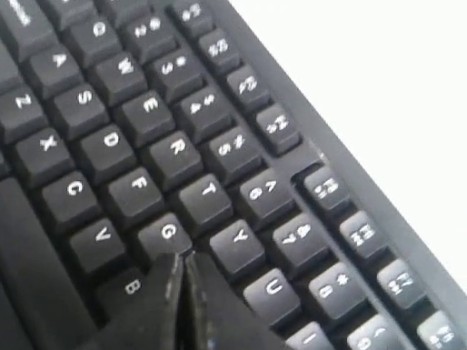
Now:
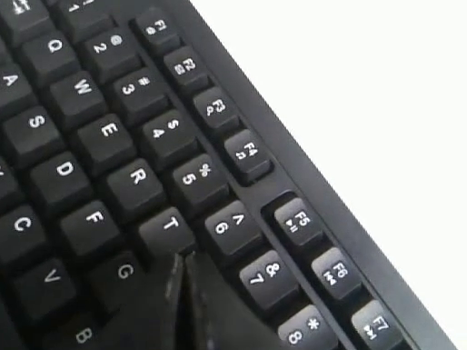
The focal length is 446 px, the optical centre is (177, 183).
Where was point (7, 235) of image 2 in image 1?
[62, 198]
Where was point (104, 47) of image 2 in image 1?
[143, 30]
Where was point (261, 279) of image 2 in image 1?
[292, 239]
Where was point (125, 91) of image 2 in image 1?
[164, 70]
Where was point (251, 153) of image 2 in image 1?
[281, 126]
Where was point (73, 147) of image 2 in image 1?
[117, 121]
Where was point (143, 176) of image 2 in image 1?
[182, 147]
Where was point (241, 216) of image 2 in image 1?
[273, 184]
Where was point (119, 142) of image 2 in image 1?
[159, 116]
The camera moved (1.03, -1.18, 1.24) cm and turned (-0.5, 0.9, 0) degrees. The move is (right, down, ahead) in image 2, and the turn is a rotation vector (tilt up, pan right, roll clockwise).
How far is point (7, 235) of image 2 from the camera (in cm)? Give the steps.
Same point in image 1: (62, 198)
Lens distortion: small
Corrected for the turn = (62, 198) rotated by (0.5, -0.9, 0) degrees = (55, 194)
Shift in x = 55 − 7 = 48 px
Pixels from centre = 55 − 177 = -122 px
Depth = (focal length × move right − pixels from centre × move ahead) / shift = (446 × 1.03 − (-122) × 1.24) / 48 = (459.38 − (-151.28)) / 48 = 610.66 / 48 = 12.7 cm
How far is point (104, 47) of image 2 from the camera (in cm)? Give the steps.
Same point in image 1: (143, 30)
Lens distortion: small
Corrected for the turn = (143, 30) rotated by (0.5, -0.9, 0) degrees = (136, 25)
Shift in x = 136 − 104 = 32 px
Pixels from centre = 136 − 177 = -41 px
Depth = (focal length × move right − pixels from centre × move ahead) / shift = (446 × 1.03 − (-41) × 1.24) / 32 = (459.38 − (-50.84)) / 32 = 510.22 / 32 = 15.9 cm
